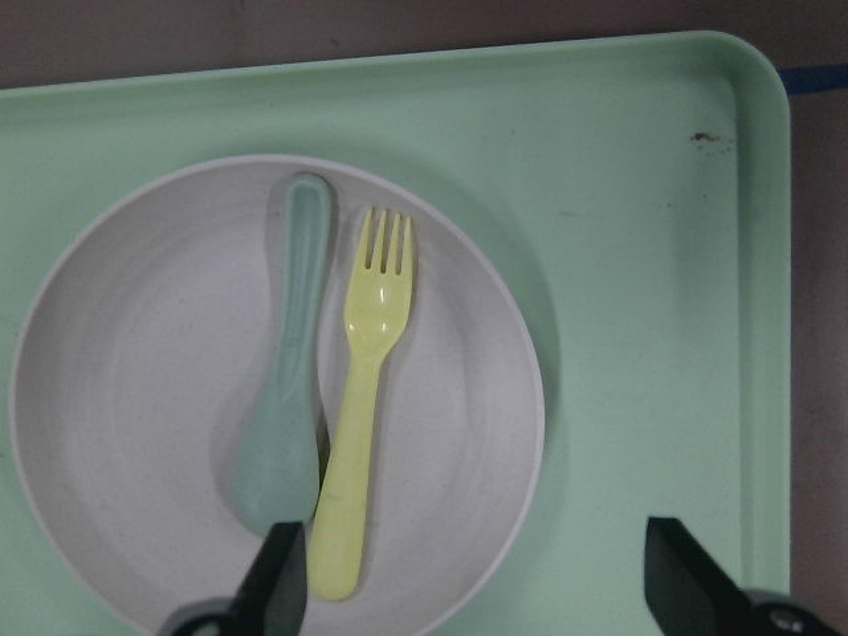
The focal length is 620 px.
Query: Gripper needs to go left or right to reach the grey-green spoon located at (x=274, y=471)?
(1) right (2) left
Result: (2)
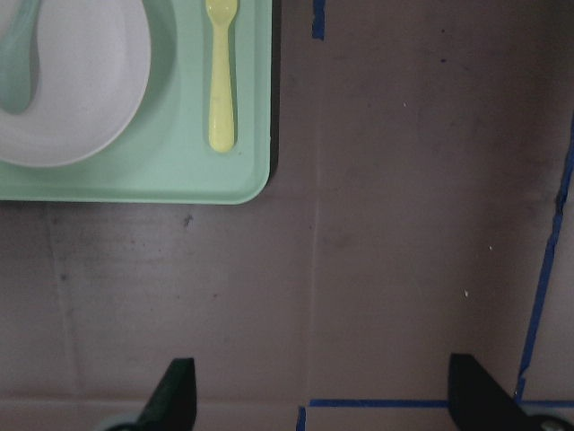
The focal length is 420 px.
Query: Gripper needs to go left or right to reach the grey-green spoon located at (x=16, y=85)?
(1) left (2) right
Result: (1)
